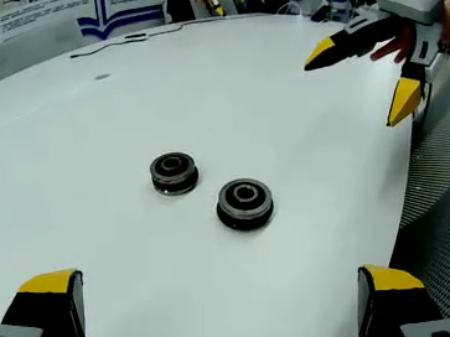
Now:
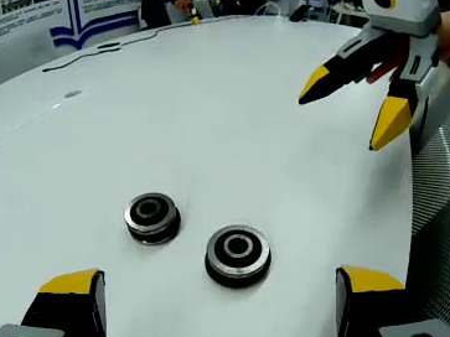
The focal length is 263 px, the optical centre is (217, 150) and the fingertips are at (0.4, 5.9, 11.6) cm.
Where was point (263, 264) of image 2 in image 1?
[267, 209]
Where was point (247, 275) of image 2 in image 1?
[252, 217]
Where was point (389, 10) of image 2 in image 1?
out of view
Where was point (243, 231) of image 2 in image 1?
[251, 183]
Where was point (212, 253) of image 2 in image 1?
[223, 198]
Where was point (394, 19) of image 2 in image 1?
[403, 5]
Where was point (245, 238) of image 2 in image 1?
[251, 188]
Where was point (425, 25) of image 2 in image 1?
[431, 14]
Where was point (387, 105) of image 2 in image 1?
[401, 86]
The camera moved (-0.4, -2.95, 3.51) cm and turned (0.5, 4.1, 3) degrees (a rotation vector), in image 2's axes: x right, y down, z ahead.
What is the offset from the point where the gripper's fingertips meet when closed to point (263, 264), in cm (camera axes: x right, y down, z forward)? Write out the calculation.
Match in image 1: (267, 209)
Lens distortion: too large to triangulate
Depth by eye ≈ 15.6 cm
Right of the camera ≈ 3.0 cm
Down from the camera ≈ 7.3 cm
From the fingertips = (right, down, depth) - fingertips = (3.0, 7.3, 15.6) - (0.4, 5.9, 11.6) = (2.6, 1.4, 4.0) cm
Between the fingers? no
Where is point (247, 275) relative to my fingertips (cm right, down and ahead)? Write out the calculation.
Match in image 1: (252, 217)
Lens distortion: too large to triangulate
Depth by eye ≈ 15.2 cm
Right of the camera ≈ 1.9 cm
Down from the camera ≈ 7.9 cm
From the fingertips = (right, down, depth) - fingertips = (1.9, 7.9, 15.2) - (0.4, 5.9, 11.6) = (1.5, 2.0, 3.6) cm
Between the fingers? no
